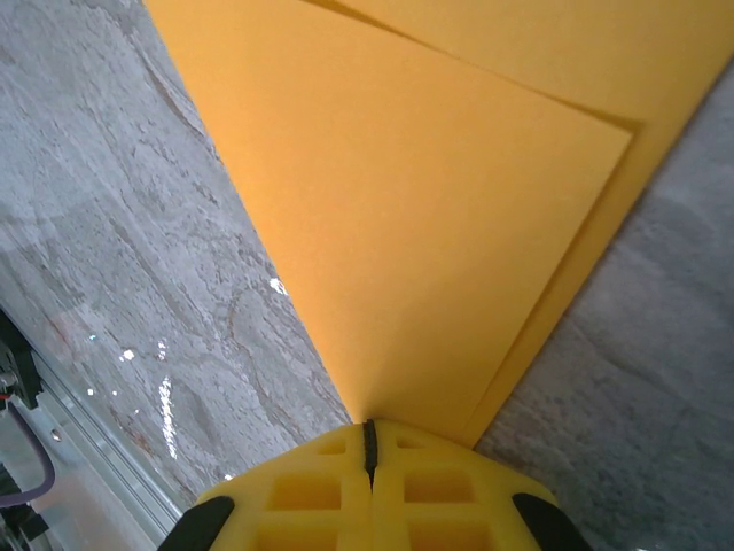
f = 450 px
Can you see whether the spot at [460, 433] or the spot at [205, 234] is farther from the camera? The spot at [205, 234]
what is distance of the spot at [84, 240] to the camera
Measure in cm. About 15.8 centimetres
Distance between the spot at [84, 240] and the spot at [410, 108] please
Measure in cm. About 14.5 centimetres
